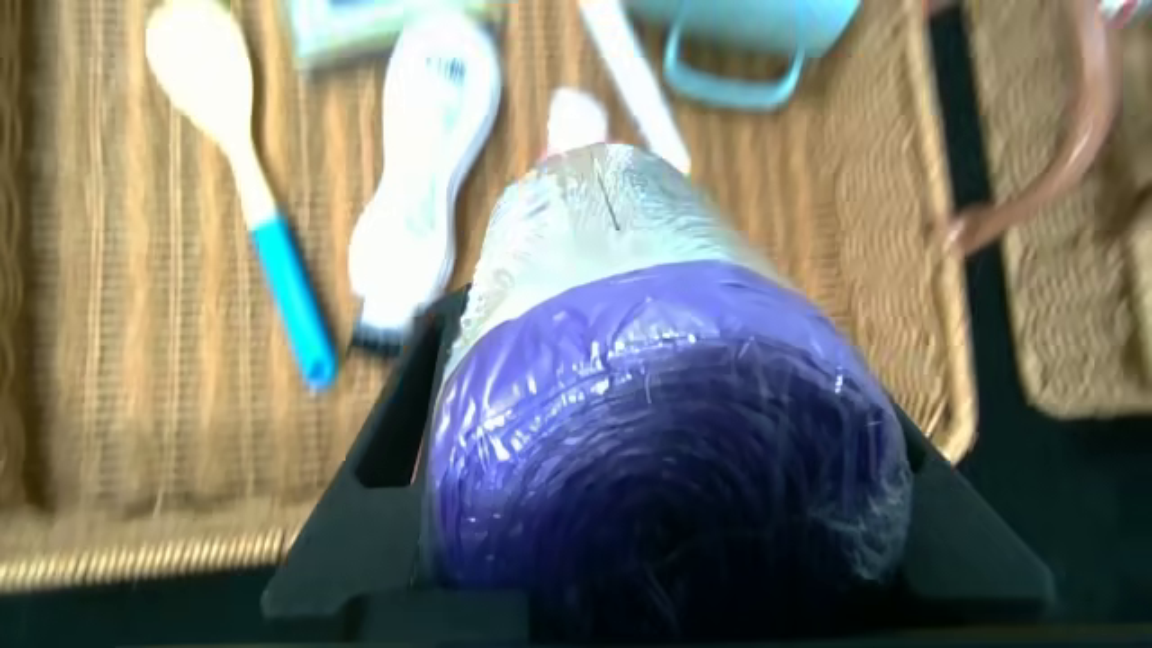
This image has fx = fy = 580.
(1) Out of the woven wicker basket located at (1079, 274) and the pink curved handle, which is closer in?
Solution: The closer one is the pink curved handle.
